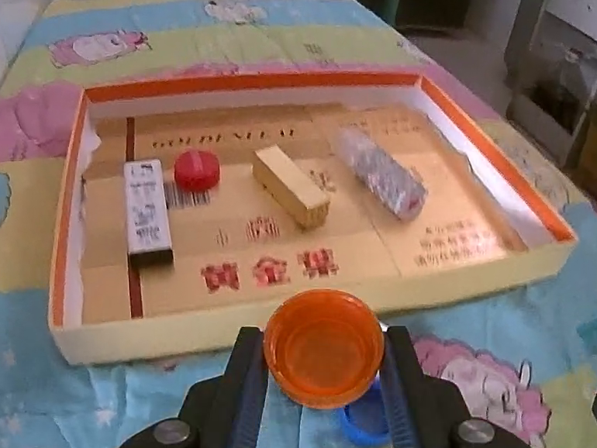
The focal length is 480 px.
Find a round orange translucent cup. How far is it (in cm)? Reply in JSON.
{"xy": [324, 339], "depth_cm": 12.4}
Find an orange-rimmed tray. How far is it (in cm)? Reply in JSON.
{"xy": [484, 233], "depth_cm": 31.2}
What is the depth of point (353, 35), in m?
0.578
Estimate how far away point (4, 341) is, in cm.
19.6
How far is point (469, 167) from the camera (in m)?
0.366
